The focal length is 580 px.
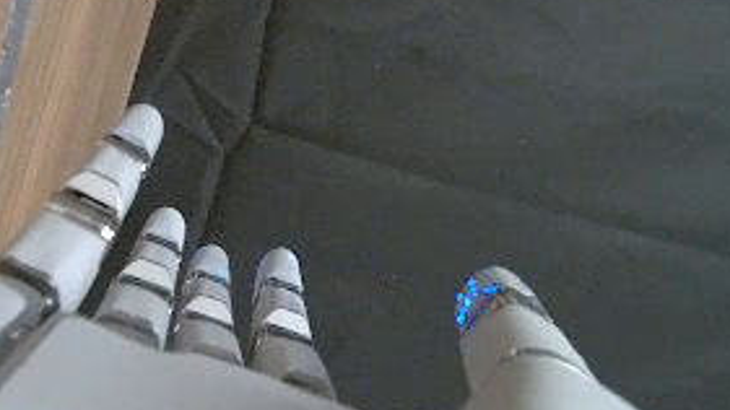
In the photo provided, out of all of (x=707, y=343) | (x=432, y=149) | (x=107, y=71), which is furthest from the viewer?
(x=707, y=343)

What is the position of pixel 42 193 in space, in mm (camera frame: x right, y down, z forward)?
(-187, -7, 306)

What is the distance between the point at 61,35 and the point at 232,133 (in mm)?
233

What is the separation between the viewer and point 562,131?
55.1 centimetres

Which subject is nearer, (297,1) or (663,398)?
(297,1)

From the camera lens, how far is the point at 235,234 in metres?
0.511

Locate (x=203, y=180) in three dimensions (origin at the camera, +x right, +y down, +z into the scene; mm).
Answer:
(-145, -20, 496)

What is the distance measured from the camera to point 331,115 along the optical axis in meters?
0.508

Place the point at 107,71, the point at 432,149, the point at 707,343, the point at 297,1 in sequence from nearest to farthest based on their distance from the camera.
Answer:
the point at 107,71 → the point at 297,1 → the point at 432,149 → the point at 707,343

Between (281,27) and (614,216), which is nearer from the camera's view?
(281,27)

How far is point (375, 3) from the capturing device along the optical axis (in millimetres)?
497

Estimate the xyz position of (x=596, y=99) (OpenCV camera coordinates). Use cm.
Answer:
(19.3, -8.4, 55.2)

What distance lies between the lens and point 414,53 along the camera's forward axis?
0.512 metres

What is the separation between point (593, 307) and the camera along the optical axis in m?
0.591

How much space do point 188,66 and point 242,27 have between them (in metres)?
0.055

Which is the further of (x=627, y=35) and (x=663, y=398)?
(x=663, y=398)

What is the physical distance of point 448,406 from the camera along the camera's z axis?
0.583 m

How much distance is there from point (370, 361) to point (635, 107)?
31.4cm

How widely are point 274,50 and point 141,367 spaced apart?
44.6 cm

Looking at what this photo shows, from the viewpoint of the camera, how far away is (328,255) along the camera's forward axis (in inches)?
20.97

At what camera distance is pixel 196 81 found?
1.568ft

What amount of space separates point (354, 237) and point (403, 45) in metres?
0.160

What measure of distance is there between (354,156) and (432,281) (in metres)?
0.132
